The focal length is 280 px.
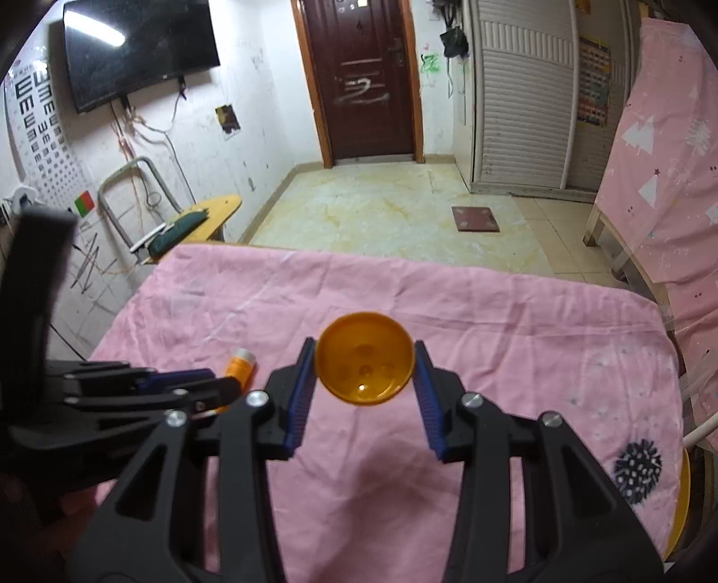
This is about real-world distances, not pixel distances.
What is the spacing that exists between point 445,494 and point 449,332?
10.9cm

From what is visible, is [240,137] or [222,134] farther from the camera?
[240,137]

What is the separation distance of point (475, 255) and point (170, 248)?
1.352m

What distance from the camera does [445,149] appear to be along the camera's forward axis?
2185 millimetres

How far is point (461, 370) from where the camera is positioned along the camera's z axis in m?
0.163

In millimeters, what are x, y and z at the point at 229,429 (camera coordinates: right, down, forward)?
(-37, 41, 62)

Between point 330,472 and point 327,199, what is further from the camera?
point 327,199

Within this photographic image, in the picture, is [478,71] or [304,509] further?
[478,71]

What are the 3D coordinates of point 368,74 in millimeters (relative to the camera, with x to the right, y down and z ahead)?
(41, -1722, 1814)

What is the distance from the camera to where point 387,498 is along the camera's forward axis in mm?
115

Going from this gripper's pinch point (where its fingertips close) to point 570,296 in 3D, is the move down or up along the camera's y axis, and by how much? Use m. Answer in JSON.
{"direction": "up", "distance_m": 0.026}

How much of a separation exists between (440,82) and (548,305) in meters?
2.304

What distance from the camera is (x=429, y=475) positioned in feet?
0.399

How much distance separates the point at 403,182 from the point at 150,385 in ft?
6.980

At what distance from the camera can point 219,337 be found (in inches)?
8.16

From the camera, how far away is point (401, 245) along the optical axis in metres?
1.487

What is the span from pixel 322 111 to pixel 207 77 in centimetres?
116.9

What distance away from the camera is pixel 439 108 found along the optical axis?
1.908m

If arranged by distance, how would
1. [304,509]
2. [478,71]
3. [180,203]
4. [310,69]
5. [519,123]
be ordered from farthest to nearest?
1. [310,69]
2. [519,123]
3. [478,71]
4. [180,203]
5. [304,509]

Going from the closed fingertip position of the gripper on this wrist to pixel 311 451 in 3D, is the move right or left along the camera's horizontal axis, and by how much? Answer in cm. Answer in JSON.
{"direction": "left", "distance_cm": 3.2}

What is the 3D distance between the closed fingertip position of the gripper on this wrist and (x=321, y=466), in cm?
7.4

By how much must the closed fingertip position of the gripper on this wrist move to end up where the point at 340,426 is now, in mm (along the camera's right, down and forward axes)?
(-15, 50, 20)

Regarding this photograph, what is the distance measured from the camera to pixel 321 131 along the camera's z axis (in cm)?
215.6

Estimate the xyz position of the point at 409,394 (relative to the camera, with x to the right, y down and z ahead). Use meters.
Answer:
(0.028, 0.069, 0.158)

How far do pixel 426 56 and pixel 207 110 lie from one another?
1649 mm

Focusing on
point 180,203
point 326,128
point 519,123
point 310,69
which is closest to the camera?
point 180,203

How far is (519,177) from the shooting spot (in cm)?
164.9
